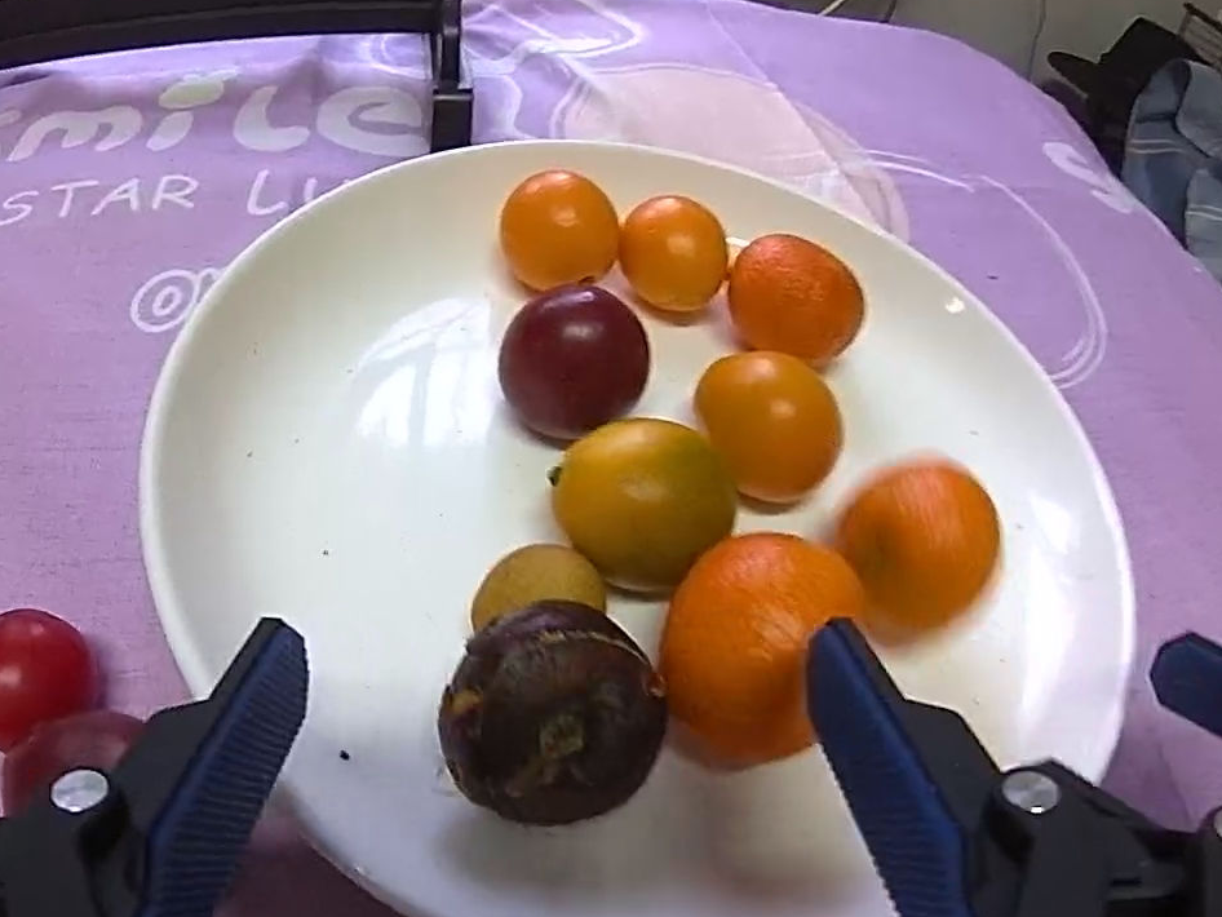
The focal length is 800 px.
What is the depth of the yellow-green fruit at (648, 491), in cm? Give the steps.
True span ≈ 3.6 cm
Edges: (583, 554), (704, 439)
Span in the image = √((704 - 583)² + (554 - 439)²) = 167 px
Distance = focal length · true span / span in the image = 800 · 3.6 / 167 = 17.2 cm
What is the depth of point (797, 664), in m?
0.135
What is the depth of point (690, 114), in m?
0.345
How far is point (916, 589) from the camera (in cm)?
16.1
